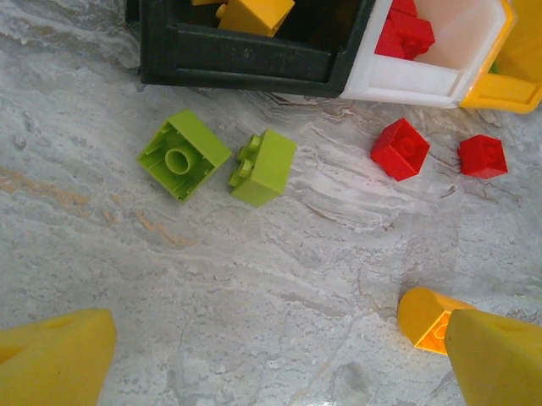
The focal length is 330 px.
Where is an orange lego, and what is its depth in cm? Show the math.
Pixel: (423, 317)
Endpoints: (419, 348), (440, 293)
Span in pixels = sqrt((440 - 419)^2 + (348 - 293)^2) = 59 px
True span: about 3.6 cm
Distance from the camera = focal length * true span / span in pixels = 330 * 3.6 / 59 = 20.1 cm
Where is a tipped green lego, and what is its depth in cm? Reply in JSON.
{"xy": [264, 167], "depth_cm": 16.9}
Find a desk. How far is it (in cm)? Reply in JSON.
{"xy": [253, 279], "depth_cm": 18.5}
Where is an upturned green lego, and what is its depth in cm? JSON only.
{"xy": [183, 154], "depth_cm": 16.3}
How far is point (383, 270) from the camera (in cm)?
22.9
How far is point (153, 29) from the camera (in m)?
0.143
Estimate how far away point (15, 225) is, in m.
0.142
